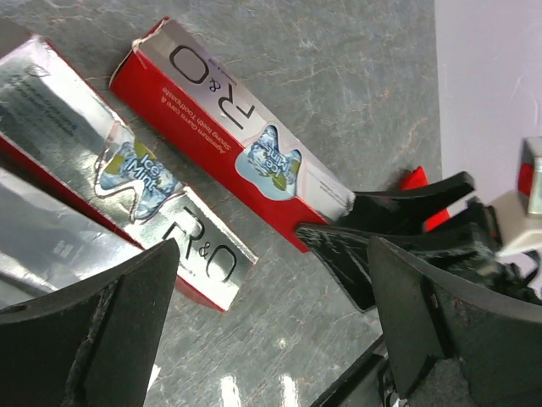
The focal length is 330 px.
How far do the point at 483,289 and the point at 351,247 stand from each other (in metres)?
0.148

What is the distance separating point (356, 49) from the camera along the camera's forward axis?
1.459ft

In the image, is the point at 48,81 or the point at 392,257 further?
the point at 48,81

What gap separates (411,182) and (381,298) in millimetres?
445

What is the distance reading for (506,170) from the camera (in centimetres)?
67.1

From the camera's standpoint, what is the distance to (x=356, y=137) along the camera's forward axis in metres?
0.444

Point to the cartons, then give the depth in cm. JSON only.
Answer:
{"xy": [229, 127], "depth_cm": 20.7}

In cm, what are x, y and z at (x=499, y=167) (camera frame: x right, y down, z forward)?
(46.1, -7.7, 67.7)

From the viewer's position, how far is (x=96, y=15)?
205 mm

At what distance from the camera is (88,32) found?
201mm

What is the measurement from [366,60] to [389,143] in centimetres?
13.1

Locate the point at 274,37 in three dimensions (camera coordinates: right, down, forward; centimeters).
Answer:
(-0.1, -16.4, 32.4)

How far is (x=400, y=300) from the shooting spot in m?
0.111

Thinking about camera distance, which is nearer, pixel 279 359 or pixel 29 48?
pixel 29 48

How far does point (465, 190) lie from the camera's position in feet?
0.811

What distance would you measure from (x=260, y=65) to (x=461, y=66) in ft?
1.907

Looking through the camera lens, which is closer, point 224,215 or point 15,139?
point 15,139

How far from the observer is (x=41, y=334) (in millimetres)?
64
